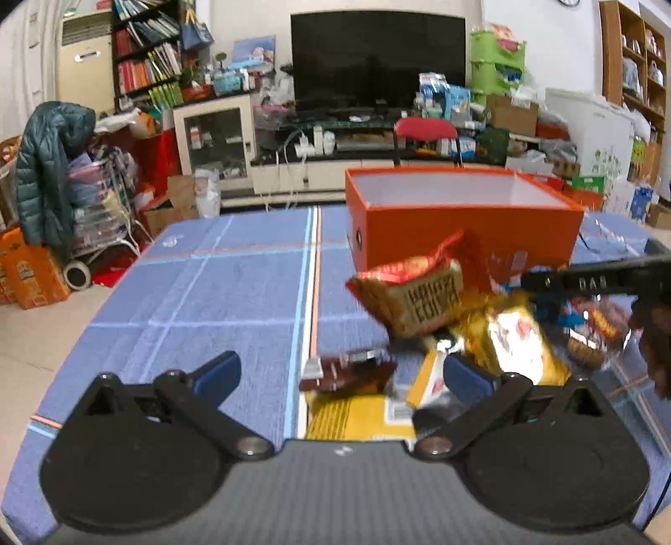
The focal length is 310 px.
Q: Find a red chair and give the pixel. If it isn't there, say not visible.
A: [425, 134]
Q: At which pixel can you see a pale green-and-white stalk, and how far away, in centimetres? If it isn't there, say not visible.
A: not visible
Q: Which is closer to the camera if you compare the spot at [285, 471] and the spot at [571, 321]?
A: the spot at [285, 471]
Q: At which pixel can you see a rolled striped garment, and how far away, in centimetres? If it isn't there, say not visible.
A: not visible
